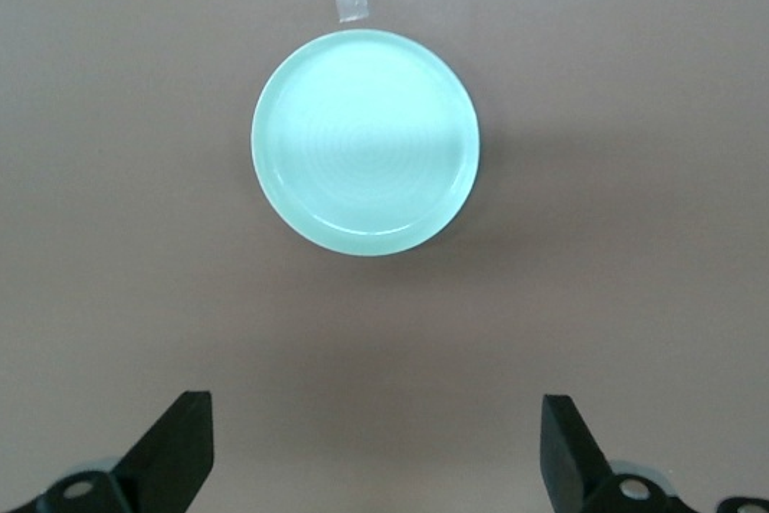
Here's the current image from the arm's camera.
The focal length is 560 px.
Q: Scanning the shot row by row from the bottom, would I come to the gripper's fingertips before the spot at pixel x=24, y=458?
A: no
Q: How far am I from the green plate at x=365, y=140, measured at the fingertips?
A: 32.0 centimeters
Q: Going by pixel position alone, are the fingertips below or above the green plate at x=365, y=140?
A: below
